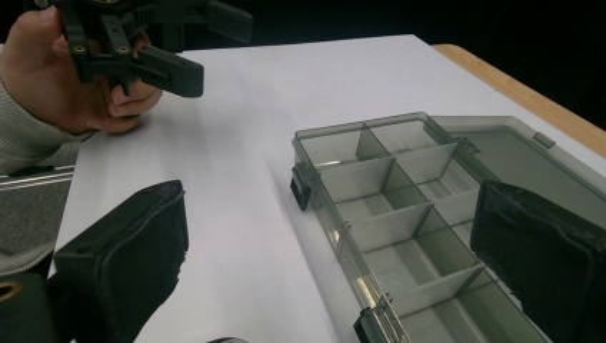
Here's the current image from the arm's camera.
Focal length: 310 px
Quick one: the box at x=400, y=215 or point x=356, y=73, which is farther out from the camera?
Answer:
Point x=356, y=73
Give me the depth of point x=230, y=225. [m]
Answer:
0.23 m
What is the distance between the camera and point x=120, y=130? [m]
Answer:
0.29 m
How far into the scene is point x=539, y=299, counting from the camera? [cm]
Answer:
7 cm
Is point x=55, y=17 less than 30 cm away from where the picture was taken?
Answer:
Yep
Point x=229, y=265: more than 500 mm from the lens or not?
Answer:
Nope
